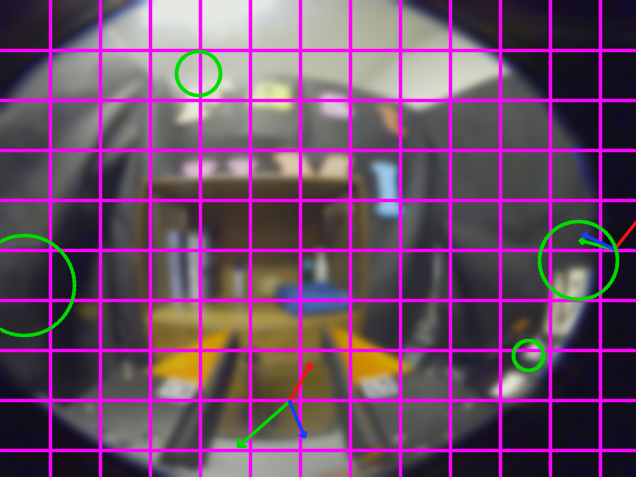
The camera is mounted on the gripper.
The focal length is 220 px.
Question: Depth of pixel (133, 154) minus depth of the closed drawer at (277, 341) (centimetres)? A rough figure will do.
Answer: 19 cm.

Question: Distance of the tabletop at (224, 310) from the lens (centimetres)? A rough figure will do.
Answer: 51 cm.

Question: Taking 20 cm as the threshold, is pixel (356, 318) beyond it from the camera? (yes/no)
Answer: Yes.

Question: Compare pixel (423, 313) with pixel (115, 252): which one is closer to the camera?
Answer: Pixel (115, 252).

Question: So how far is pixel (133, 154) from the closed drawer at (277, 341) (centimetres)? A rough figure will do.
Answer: 101 cm.

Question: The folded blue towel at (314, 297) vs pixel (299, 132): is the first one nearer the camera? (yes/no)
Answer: Yes.

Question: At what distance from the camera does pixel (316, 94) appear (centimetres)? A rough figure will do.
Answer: 94 cm.

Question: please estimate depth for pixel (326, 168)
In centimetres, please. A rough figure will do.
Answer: 92 cm.

